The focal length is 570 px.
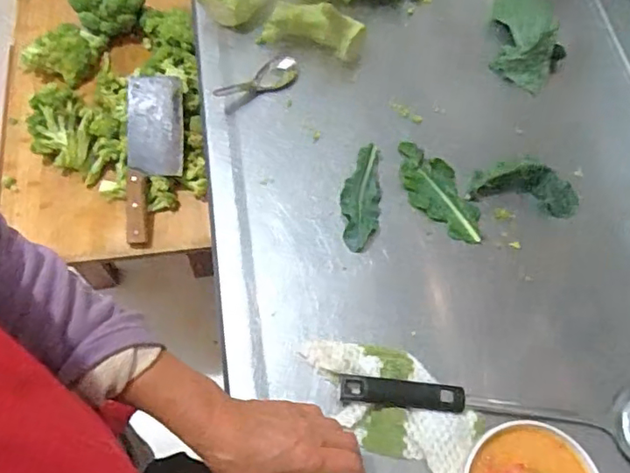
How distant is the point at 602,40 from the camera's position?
0.78 metres

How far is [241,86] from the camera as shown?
27.54 inches

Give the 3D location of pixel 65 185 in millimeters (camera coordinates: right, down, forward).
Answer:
(-416, -85, 952)

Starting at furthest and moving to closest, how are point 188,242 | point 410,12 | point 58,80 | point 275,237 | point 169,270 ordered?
point 169,270, point 58,80, point 188,242, point 410,12, point 275,237

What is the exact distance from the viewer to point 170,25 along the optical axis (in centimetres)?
101.7

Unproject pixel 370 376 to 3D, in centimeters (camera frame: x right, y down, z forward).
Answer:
(5.4, 13.6, 55.6)

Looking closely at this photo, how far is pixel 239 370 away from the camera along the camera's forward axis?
57.4cm

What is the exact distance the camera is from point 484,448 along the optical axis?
50.5cm

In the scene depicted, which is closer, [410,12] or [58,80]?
[410,12]

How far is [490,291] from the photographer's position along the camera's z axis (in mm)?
617

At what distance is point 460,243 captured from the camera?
643 millimetres

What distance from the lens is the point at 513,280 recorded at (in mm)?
625

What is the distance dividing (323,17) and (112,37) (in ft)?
1.80

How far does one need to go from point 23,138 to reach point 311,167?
584mm

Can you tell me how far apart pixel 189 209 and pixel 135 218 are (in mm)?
90

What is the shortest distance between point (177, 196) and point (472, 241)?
0.51 meters

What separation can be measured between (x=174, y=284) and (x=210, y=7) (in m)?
0.79

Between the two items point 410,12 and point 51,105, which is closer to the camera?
point 410,12

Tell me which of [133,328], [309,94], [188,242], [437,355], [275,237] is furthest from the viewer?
[188,242]

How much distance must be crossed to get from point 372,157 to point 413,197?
0.219 feet

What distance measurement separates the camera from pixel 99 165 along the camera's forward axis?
3.102 feet

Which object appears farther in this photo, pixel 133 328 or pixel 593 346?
pixel 593 346

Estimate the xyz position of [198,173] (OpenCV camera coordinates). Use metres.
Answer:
(-0.193, -0.104, 0.948)
